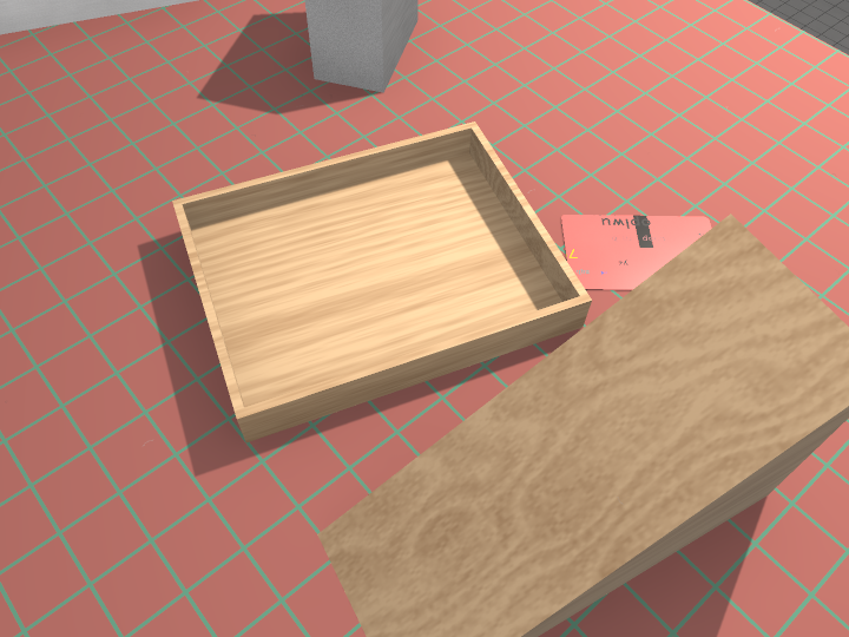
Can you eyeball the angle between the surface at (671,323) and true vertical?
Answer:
60 deg
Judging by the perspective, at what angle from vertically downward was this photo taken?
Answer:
35 deg
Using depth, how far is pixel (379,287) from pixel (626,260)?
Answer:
13.8 centimeters
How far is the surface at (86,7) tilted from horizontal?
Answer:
90 deg
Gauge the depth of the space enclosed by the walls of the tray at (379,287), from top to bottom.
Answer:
2.0 centimeters
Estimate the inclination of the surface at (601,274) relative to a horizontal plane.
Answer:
0 deg
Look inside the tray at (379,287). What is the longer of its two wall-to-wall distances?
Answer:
17.0 centimeters
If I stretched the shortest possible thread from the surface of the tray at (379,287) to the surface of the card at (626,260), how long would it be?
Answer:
0.7 centimeters
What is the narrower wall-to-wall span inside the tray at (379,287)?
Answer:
13.2 centimeters
